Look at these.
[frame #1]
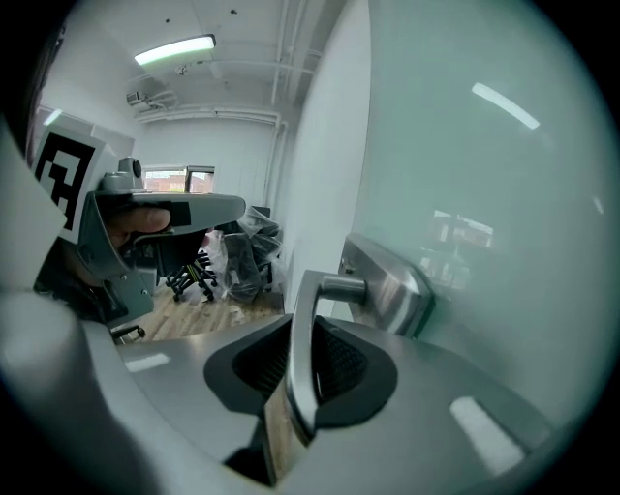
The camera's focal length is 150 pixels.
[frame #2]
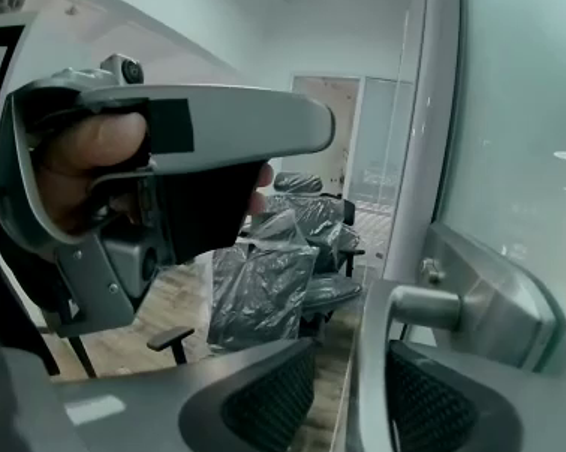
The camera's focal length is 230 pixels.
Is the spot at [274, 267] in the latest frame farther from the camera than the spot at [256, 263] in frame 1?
No.

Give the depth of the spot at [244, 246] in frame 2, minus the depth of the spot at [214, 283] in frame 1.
-0.29 meters.

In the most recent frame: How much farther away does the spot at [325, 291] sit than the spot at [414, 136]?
1.11 meters.

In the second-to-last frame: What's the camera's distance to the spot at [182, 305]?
1.21 meters.

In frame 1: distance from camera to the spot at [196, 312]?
1.19 meters.

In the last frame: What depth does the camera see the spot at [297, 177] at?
1.74 meters.

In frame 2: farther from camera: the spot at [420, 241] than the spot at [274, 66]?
No.

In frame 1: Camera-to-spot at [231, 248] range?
1.29 meters.

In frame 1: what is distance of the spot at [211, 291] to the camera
1.52 meters.

